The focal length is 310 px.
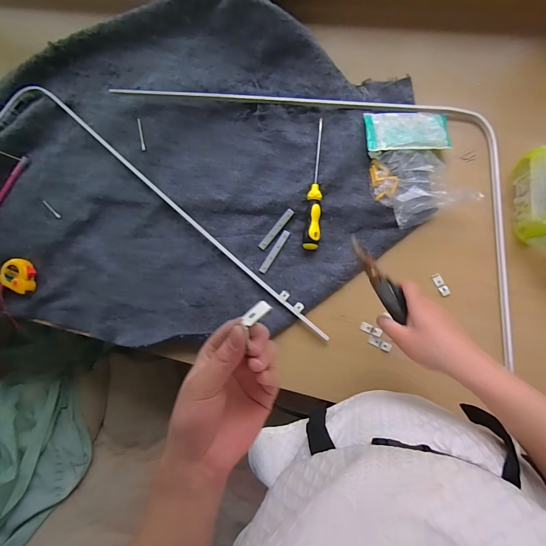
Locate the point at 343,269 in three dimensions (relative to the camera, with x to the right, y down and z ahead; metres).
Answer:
(0.130, -0.006, 0.585)

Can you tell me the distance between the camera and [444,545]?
0.203m

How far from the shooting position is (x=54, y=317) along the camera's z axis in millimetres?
654

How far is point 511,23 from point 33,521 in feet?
5.146

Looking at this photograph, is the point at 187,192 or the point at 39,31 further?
the point at 39,31

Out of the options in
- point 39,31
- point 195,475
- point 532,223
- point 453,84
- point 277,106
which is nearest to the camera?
point 195,475

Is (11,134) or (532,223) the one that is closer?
(532,223)

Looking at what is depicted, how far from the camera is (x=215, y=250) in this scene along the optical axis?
635 millimetres

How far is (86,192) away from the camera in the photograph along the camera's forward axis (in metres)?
0.691

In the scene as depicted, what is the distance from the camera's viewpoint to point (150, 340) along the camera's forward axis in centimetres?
62.2

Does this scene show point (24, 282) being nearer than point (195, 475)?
No

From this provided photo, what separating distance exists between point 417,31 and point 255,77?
1.305ft

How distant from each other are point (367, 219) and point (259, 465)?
17.31 inches

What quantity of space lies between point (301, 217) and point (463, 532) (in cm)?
48.7

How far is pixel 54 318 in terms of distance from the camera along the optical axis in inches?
25.78

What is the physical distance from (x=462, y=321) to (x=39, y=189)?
34.72 inches

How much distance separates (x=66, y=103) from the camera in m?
0.692

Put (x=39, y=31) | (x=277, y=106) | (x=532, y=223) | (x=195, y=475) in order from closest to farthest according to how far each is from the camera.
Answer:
(x=195, y=475) → (x=532, y=223) → (x=277, y=106) → (x=39, y=31)

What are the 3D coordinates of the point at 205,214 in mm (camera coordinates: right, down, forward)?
(-139, -120, 647)

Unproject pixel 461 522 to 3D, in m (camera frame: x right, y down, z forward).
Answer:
(0.143, 0.190, 0.235)

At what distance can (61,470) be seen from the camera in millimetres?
847

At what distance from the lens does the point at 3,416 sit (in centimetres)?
81.3

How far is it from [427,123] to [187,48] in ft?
1.676
